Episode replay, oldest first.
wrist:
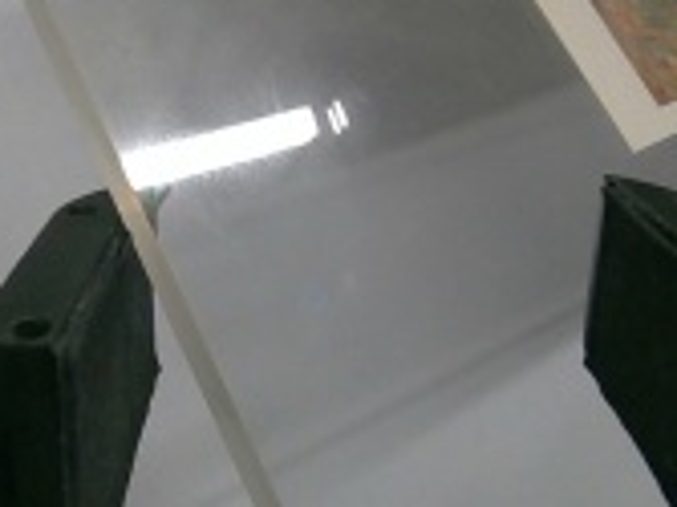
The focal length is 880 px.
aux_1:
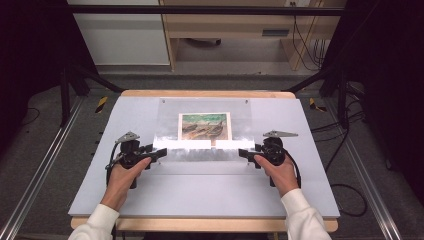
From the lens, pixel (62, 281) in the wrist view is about 7.7 cm away.
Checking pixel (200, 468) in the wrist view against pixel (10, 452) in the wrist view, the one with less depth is pixel (10, 452) in the wrist view.
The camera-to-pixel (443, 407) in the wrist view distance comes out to 17.3 cm.
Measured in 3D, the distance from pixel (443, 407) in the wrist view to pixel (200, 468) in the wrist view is 4.9 cm.
